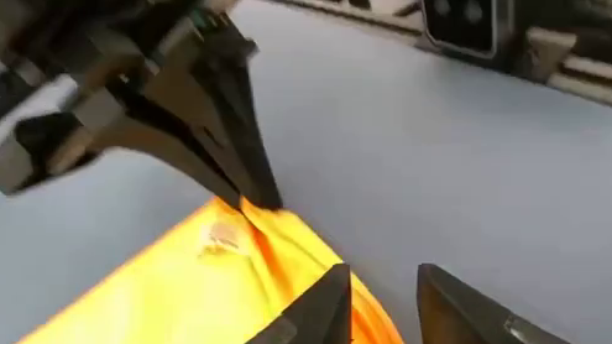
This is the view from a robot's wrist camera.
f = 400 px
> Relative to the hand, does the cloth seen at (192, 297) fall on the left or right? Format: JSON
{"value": "left"}
